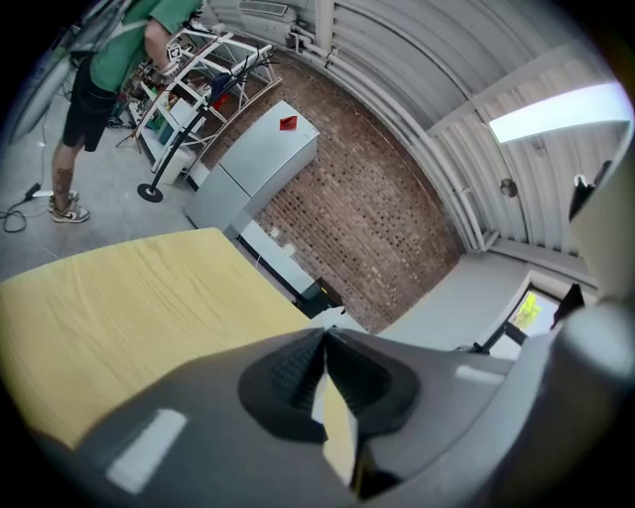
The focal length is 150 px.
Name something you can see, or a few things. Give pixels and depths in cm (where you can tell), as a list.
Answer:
- silver cabinet [258,164]: 114.8 cm
- green shirt [119,49]

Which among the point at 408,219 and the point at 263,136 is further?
the point at 408,219

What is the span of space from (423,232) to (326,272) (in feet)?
4.856

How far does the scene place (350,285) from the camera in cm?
204.5

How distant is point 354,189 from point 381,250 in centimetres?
87.9

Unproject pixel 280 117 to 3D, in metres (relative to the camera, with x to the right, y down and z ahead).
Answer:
(-0.366, -1.220, 1.043)

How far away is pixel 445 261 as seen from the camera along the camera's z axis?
6.493 ft

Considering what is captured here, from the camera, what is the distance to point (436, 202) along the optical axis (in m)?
1.787

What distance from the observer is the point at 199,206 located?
121.4 cm

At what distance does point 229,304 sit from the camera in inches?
11.35

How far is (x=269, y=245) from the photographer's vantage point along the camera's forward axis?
1912 millimetres

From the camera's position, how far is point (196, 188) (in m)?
1.686

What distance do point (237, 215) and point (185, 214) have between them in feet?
2.224

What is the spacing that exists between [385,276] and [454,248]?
1296 millimetres

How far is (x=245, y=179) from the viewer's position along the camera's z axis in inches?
46.31

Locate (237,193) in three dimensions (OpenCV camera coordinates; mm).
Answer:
(-758, -543, 1206)

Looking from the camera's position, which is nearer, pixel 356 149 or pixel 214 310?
pixel 214 310

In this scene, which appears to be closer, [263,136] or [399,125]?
[263,136]
